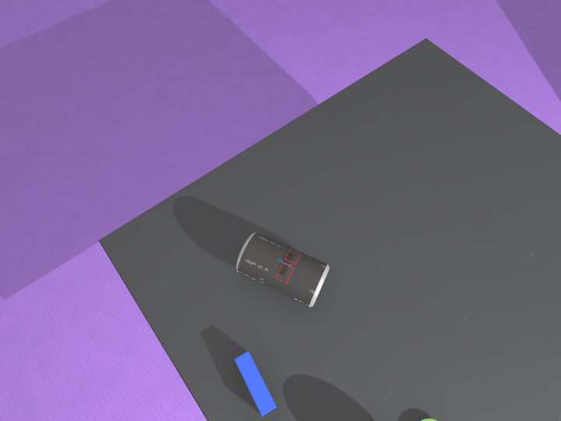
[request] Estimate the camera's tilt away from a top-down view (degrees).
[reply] 27°
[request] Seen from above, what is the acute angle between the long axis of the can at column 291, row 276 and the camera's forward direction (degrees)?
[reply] 65°
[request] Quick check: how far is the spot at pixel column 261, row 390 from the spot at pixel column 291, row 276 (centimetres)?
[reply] 14.8 cm
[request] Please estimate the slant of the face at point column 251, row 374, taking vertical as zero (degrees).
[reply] 90°
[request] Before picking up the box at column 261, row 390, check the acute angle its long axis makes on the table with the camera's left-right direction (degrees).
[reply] 60°
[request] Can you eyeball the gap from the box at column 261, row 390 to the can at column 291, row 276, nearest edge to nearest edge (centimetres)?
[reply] 8.7 cm
